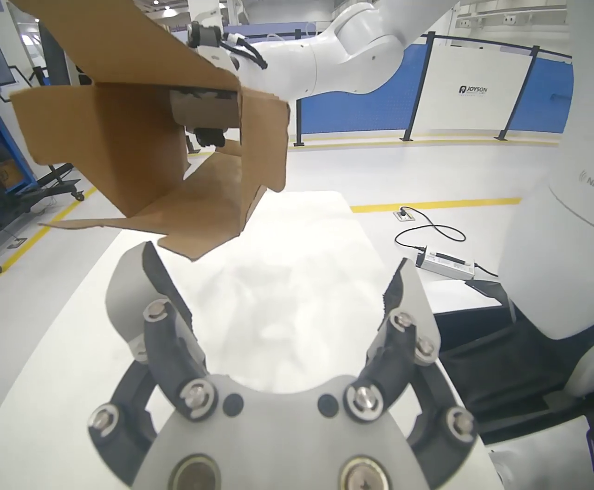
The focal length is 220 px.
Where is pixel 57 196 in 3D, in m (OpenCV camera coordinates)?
(-2.336, -0.545, 2.145)

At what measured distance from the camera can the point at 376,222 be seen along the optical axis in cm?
159.7

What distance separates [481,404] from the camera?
500 millimetres

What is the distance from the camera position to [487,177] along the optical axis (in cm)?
203.7

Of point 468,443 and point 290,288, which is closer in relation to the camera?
point 468,443

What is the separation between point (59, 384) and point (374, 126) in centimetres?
357.6

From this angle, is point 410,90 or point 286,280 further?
point 410,90

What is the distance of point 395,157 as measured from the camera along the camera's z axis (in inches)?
99.23

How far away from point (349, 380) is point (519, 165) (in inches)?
137.16

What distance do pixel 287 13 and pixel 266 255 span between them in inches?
225.87

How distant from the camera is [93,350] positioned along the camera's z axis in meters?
0.311

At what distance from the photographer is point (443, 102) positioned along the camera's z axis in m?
2.721

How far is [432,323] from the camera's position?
0.084m

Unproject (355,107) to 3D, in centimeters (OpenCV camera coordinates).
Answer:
(91.4, -180.4, 277.2)

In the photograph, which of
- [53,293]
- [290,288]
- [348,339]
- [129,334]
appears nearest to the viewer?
[129,334]

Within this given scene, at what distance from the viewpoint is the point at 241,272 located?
433mm

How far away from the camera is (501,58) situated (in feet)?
7.641

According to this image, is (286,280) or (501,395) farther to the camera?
(501,395)

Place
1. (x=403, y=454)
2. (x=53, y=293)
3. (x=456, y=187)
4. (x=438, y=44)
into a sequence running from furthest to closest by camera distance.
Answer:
(x=438, y=44), (x=456, y=187), (x=53, y=293), (x=403, y=454)

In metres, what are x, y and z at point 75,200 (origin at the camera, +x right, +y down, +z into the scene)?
(-2.031, -0.473, 2.053)

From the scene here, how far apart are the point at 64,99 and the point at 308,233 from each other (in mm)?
462

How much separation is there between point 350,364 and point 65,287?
5.363ft

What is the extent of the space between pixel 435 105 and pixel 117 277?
3.849 metres
